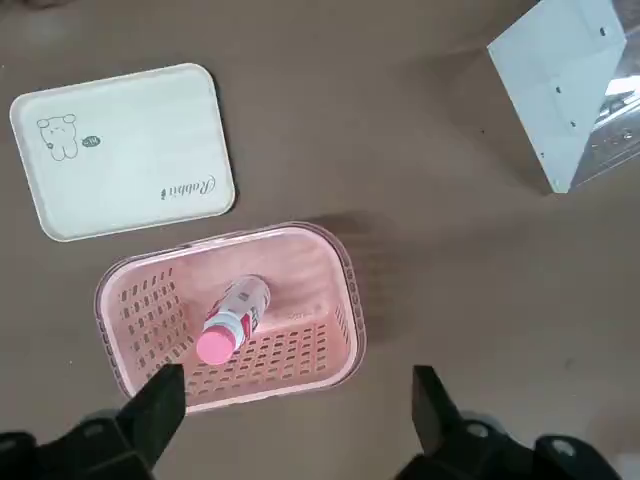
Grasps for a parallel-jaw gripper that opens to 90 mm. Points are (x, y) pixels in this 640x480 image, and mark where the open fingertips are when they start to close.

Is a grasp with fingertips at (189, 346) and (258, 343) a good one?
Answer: Yes

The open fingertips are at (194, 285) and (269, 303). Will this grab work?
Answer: No

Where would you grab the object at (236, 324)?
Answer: [[186, 321], [261, 339]]

